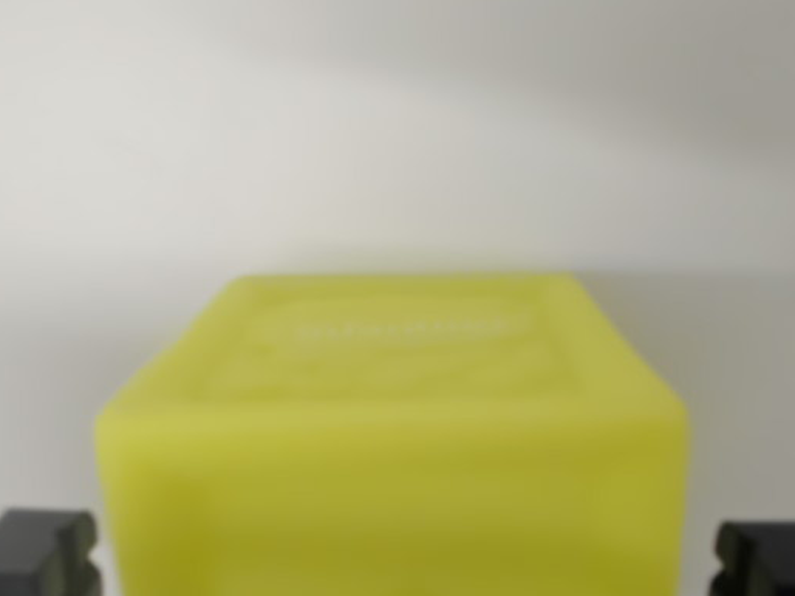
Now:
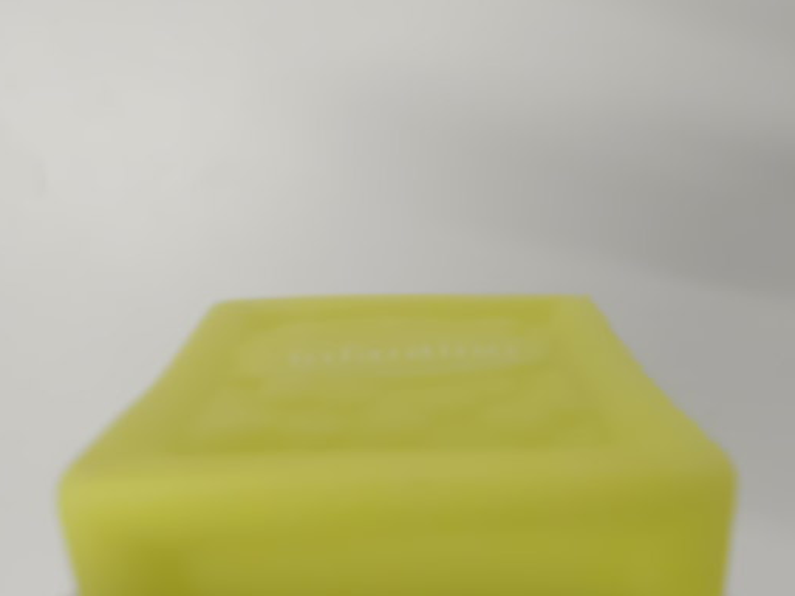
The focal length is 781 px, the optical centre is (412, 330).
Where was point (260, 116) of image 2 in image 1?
out of view
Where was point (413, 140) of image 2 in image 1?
[393, 200]
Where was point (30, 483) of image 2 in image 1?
out of view
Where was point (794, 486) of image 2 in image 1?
out of view
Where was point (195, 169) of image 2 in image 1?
out of view
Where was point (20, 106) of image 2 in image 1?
out of view
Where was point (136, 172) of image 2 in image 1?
out of view
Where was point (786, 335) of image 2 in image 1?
out of view
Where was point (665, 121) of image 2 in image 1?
out of view
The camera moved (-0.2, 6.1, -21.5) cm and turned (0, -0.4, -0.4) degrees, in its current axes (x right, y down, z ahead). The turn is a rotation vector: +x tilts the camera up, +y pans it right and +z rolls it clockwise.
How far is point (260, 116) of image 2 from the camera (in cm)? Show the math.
Same point in image 1: out of view, so can't triangulate
Depth by eye: about 33.3 cm
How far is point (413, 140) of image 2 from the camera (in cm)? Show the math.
Same point in image 1: (393, 200)
Lens distortion: small
Without the rotation = (393, 200) rotated by (0, 0.4, 0.4) degrees = (399, 200)
Parallax in y = 200 - 140 = 60 px
Pixels from centre = 200 - 330 = -130 px
Depth = (focal length * move down - pixels from centre * move ahead) / parallax = (781 * 6.1 - (-130) * (-21.5)) / 60 = (4764.1 - 2795) / 60 = 1969.1 / 60 = 32.8 cm
